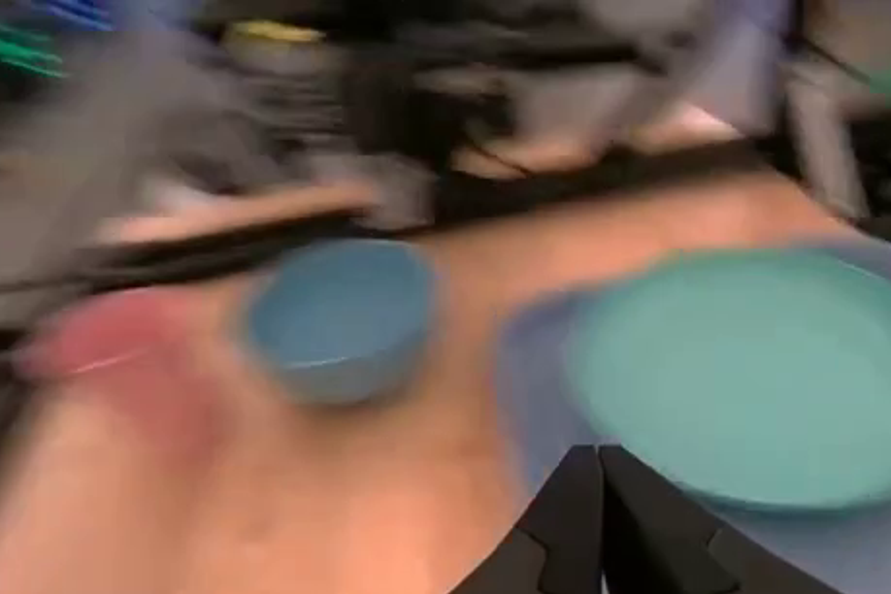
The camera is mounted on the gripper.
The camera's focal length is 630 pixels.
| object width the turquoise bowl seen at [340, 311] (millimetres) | 132 |
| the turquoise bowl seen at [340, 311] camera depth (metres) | 0.486 |
